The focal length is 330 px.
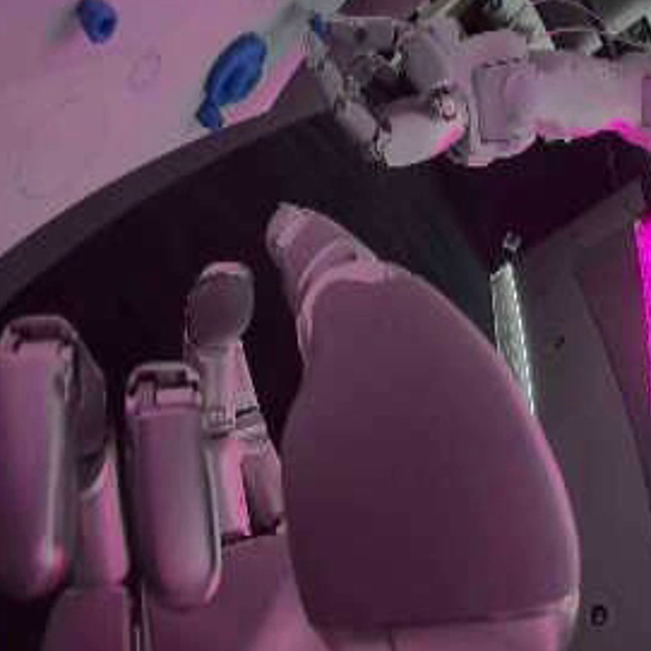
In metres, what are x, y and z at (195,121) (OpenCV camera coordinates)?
(-0.118, -0.153, 0.265)

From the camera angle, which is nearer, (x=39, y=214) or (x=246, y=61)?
(x=39, y=214)

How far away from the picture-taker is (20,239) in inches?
5.92

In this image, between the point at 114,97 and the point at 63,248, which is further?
the point at 63,248

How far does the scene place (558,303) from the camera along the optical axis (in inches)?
93.10

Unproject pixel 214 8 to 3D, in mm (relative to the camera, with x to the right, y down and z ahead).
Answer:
(-69, -165, 165)

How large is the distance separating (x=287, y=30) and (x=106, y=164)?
7.70 inches

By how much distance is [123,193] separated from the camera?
0.891 feet

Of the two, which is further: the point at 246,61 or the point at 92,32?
the point at 246,61

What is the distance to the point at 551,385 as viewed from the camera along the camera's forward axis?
212.0 centimetres

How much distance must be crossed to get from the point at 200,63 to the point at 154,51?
0.056 m

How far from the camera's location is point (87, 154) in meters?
0.167

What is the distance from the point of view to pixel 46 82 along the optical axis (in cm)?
10.0

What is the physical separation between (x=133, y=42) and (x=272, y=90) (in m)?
0.258

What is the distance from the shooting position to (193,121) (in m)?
0.262

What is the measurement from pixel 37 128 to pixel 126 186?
0.540 ft

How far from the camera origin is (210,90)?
0.757 ft

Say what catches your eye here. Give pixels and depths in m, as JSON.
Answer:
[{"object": "board", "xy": [51, 126], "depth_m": 0.121}]
